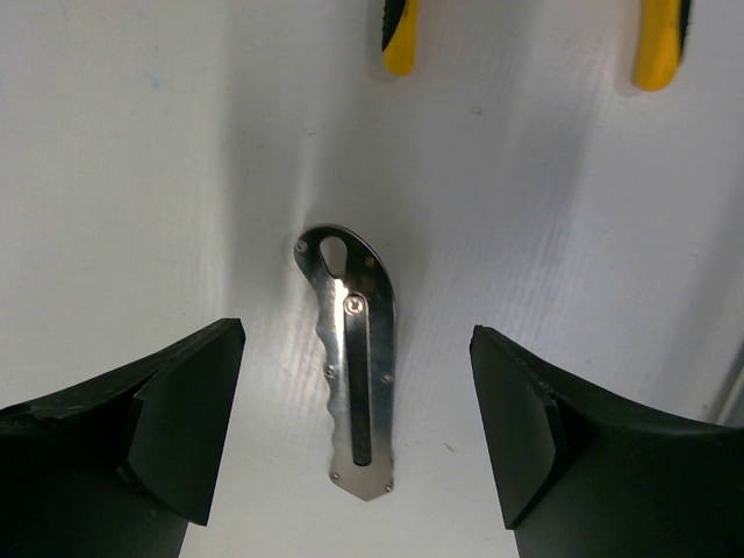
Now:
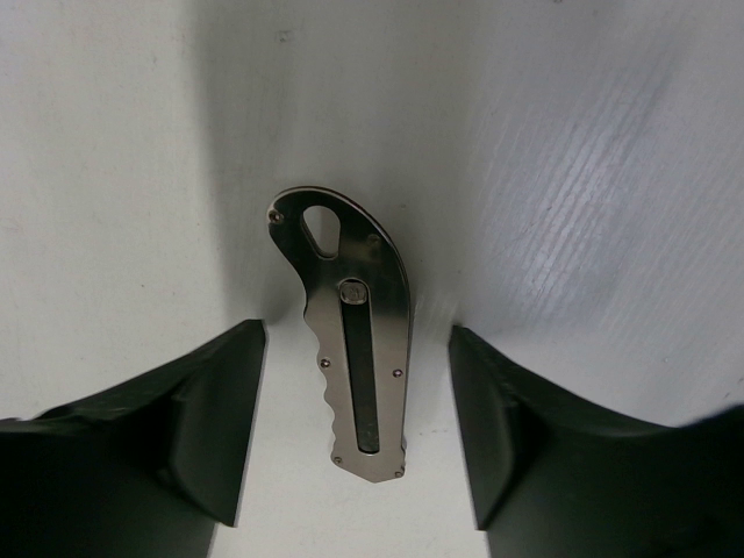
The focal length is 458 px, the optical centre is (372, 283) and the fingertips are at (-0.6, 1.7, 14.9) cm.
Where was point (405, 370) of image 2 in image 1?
[392, 380]
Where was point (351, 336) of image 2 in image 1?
[351, 345]
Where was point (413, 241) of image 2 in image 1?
[397, 267]
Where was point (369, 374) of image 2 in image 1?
[364, 382]
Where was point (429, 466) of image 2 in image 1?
[415, 479]
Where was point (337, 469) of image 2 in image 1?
[333, 486]
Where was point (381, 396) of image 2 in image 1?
[374, 405]
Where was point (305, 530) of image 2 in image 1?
out of view
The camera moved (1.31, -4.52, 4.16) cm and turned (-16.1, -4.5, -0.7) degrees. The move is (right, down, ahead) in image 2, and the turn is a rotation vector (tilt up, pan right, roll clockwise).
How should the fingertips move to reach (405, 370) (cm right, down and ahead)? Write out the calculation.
In image 1: (392, 380)
Lens distortion: small
Without the rotation = (392, 380) rotated by (16.1, 4.5, 0.7) degrees = (427, 250)
Parallax in y = 250 - 370 = -120 px
Pixels from centre = 250 - 283 = -33 px
Depth = (focal length * move down - pixels from centre * move ahead) / parallax = (458 * (-4.52) - (-33) * 4.16) / (-120) = (-2070.16 - (-137.28)) / (-120) = -1932.88 / (-120) = 16.1 cm
Right of the camera = (x - centre x) * depth / focal length = (405 - 372) * 16.1 / 458 = 1.2 cm
Down from the camera = (y - centre y) * depth / focal length = (370 - 283) * 16.1 / 458 = 3.1 cm
From the fingertips = (right, down, depth) - fingertips = (1.2, 3.1, 16.1) - (-0.6, 1.7, 14.9) = (1.8, 1.4, 1.2) cm
If I closed now, would that point be between the fingertips? maybe
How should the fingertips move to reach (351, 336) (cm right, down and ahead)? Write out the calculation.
In image 1: (351, 345)
Lens distortion: small
Without the rotation = (351, 345) rotated by (16.1, 4.5, 0.7) degrees = (387, 215)
Parallax in y = 215 - 336 = -121 px
Pixels from centre = 215 - 283 = -68 px
Depth = (focal length * move down - pixels from centre * move ahead) / parallax = (458 * (-4.52) - (-68) * 4.16) / (-121) = (-2070.16 - (-282.88)) / (-121) = -1787.28 / (-121) = 14.8 cm
Right of the camera = (x - centre x) * depth / focal length = (351 - 372) * 14.8 / 458 = -0.7 cm
Down from the camera = (y - centre y) * depth / focal length = (336 - 283) * 14.8 / 458 = 1.7 cm
From the fingertips = (right, down, depth) - fingertips = (-0.7, 1.7, 14.8) - (-0.6, 1.7, 14.9) = (-0.1, 0.0, -0.1) cm
If I closed now, would that point be between the fingertips? yes
